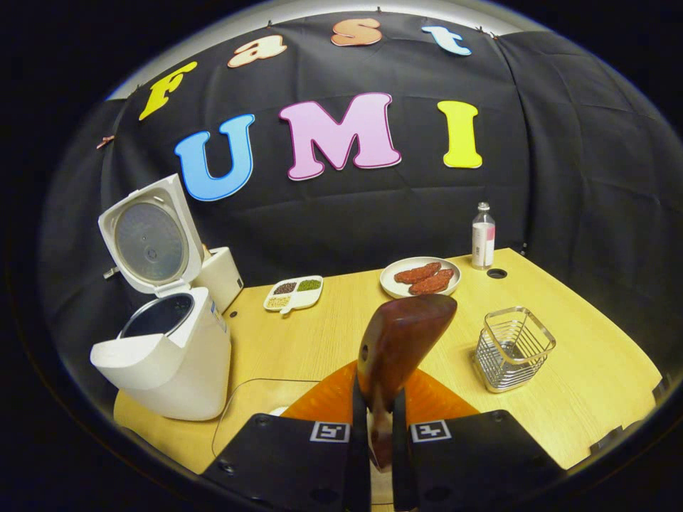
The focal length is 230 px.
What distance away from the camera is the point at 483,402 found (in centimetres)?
19.8

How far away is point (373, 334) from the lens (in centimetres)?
7.8

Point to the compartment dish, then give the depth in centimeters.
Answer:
(292, 293), 59.0 centimeters

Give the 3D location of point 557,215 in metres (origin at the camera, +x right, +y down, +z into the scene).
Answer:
(0.832, -0.197, 0.575)

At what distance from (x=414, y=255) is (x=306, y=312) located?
0.454 metres

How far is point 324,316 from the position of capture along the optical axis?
487mm

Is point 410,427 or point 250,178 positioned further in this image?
point 250,178

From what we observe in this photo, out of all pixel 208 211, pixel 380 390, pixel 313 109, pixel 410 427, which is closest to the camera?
pixel 410 427

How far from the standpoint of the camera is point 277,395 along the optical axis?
0.290 meters

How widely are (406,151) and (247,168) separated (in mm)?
514

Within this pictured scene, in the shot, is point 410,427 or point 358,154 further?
point 358,154

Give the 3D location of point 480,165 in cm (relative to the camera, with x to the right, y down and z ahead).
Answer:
(49.0, -38.5, 65.3)

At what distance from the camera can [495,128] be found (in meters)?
0.590

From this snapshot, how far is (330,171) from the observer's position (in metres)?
0.666

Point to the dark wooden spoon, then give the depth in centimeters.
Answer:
(398, 342), 7.1 centimeters

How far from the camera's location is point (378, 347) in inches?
2.90

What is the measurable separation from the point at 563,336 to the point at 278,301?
64.3cm

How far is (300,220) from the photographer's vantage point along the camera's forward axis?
72.2cm

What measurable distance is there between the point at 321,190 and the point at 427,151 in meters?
0.379
